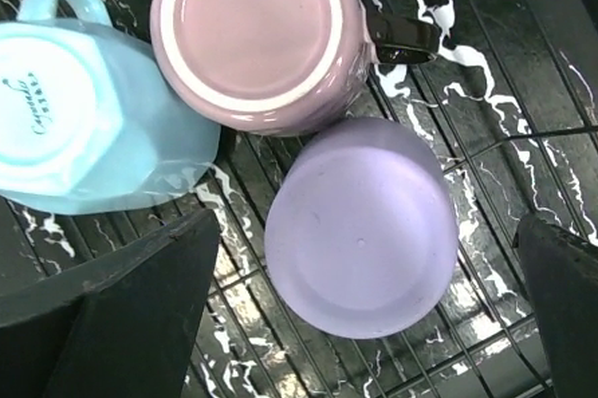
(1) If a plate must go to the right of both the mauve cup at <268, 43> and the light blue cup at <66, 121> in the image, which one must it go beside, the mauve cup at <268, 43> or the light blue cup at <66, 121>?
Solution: The mauve cup.
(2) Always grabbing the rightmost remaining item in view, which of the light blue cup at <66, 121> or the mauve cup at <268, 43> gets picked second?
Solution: The light blue cup.
